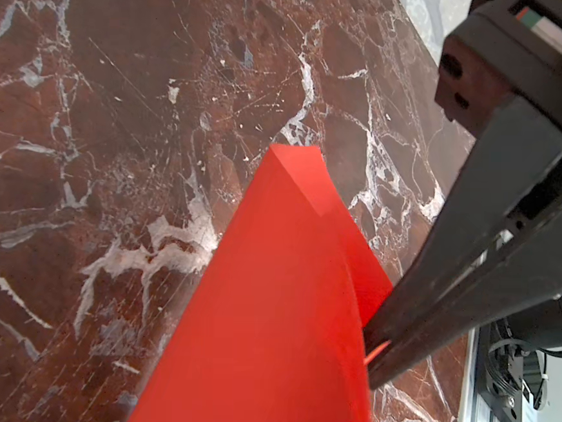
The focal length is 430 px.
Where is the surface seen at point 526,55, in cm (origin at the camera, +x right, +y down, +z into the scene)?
(6.4, -3.8, 11.3)

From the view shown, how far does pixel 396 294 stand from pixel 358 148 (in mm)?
257

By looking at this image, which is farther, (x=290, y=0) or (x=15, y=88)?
(x=290, y=0)

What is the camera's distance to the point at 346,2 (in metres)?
0.44

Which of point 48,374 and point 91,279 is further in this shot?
point 91,279

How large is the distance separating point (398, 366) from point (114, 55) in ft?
0.64

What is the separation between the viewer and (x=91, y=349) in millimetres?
171

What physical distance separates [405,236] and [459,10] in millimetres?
376

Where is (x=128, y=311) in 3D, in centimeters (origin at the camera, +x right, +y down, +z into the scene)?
(-6.5, 4.1, 18.6)

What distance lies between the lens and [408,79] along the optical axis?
485 mm

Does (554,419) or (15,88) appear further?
(554,419)

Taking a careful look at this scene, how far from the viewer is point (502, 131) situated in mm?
109

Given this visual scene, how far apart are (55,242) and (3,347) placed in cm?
4.0

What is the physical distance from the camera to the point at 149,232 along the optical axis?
205 millimetres

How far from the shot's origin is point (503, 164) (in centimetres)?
10.8

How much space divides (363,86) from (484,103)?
288 millimetres

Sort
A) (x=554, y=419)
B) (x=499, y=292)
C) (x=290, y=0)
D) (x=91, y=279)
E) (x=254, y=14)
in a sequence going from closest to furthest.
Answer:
(x=499, y=292)
(x=91, y=279)
(x=254, y=14)
(x=290, y=0)
(x=554, y=419)

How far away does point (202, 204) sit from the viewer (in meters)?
0.23

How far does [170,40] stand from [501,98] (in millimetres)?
196

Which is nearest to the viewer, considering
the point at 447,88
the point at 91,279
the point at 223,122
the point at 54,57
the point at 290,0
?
the point at 447,88

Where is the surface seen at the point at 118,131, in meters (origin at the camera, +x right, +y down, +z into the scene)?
(-0.077, -0.035, 0.211)

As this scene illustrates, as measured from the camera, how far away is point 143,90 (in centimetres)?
22.9

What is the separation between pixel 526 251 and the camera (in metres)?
0.10
